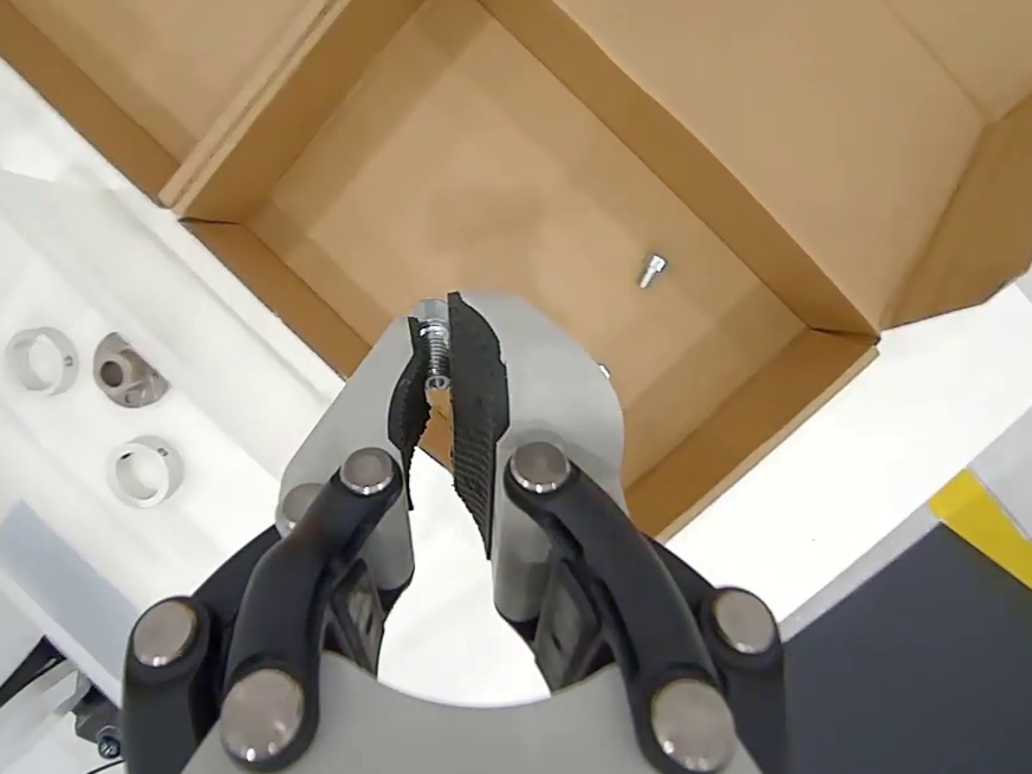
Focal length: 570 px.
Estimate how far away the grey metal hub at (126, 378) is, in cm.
36.5
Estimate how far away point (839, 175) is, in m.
0.289
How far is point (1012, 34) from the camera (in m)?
0.326
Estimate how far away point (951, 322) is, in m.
0.330
